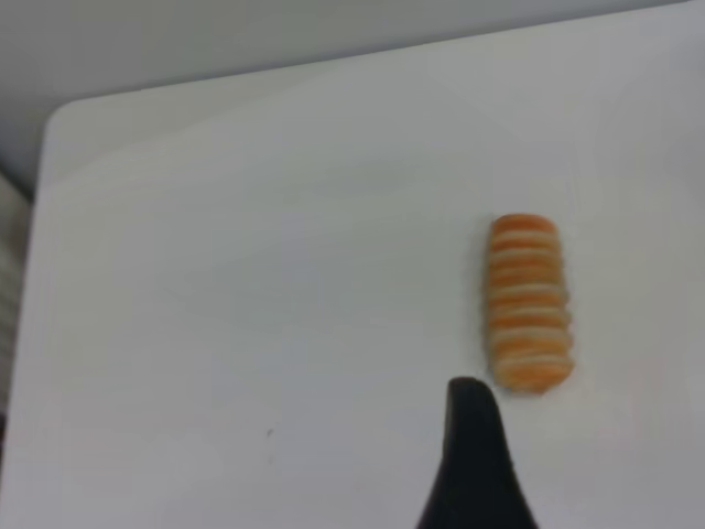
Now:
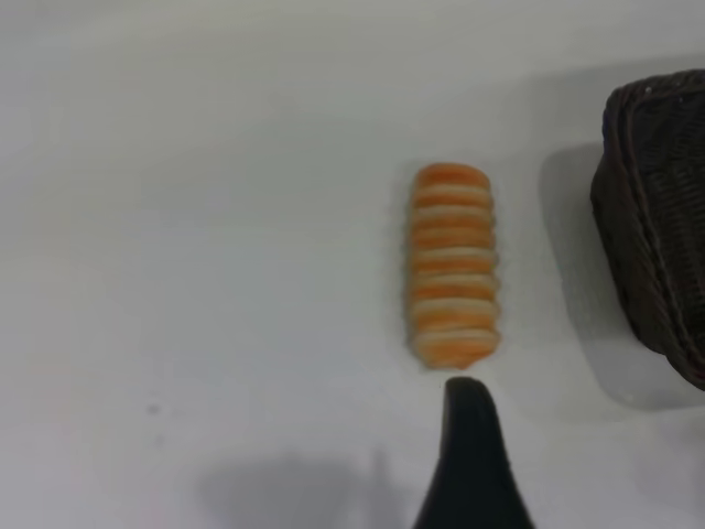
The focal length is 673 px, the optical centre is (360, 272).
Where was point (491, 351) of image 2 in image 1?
[566, 374]
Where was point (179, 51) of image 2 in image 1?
[285, 136]
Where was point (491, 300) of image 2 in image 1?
[563, 330]
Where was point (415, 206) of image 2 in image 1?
[490, 252]
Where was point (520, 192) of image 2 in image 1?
[587, 238]
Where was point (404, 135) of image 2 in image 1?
[478, 193]
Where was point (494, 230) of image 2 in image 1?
[563, 270]
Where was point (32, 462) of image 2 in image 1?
[164, 476]
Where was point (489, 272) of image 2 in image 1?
[560, 306]
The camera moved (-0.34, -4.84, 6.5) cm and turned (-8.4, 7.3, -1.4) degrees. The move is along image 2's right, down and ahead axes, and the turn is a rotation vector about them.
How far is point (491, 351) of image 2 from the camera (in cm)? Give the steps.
Same point in image 1: (566, 374)
Lens distortion: small
Corrected for the turn = (566, 374) rotated by (8.4, -7.3, 1.4) degrees = (472, 277)
Disparity in y = 277 - 351 = -74 px
Pixels from centre = 277 - 272 = 5 px
Depth = (focal length × move down - pixels from centre × move ahead) / disparity = (673 × (-4.84) - 5 × 6.5) / (-74) = (-3257.32 - 32.5) / (-74) = -3289.82 / (-74) = 44.5 cm
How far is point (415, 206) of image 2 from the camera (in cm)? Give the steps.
Same point in image 1: (490, 252)
Lens distortion: small
Corrected for the turn = (490, 252) rotated by (8.4, -7.3, 1.4) degrees = (406, 155)
Disparity in y = 155 - 206 = -51 px
Pixels from centre = 155 - 272 = -117 px
Depth = (focal length × move down - pixels from centre × move ahead) / disparity = (673 × (-4.84) - (-117) × 6.5) / (-51) = (-3257.32 - (-760.5)) / (-51) = -2496.82 / (-51) = 49.0 cm
